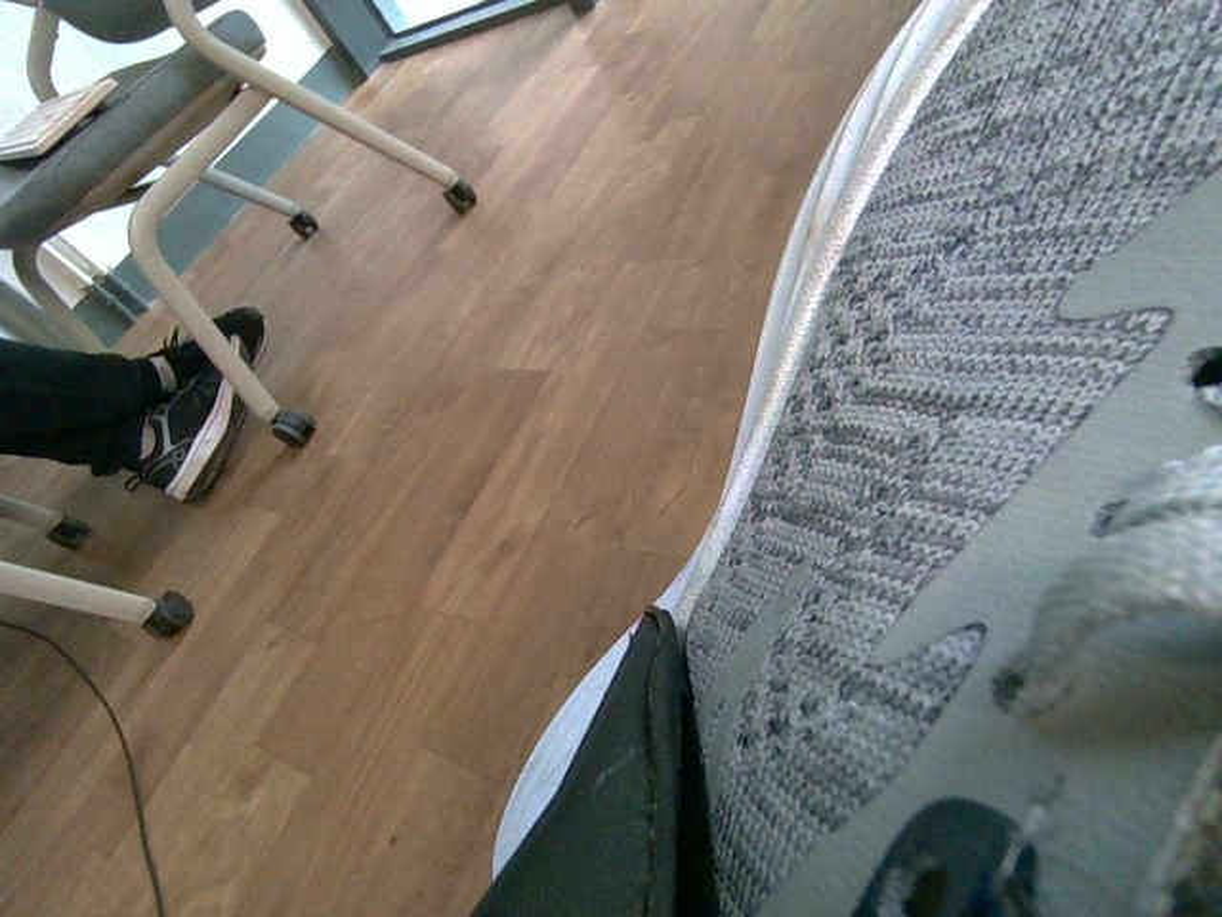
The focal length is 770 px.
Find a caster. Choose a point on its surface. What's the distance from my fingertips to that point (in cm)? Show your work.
Where the fingertips would meet: at (677, 629), depth ≈ 10.2 cm
Caster: at (172, 616), depth ≈ 94.6 cm
Forward = object depth - fingertip depth = 94.6 - 10.2 = 84.4 cm
Right of the fingertips ≈ -55.7 cm
Down from the fingertips ≈ 16.2 cm
Total distance = sqrt(forward^2 + right^2 + down^2) = sqrt(84.4^2 + (-55.7)^2 + 16.2^2) = 102.4 cm
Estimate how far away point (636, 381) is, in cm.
83.3
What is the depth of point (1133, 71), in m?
0.07
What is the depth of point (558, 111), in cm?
135.6
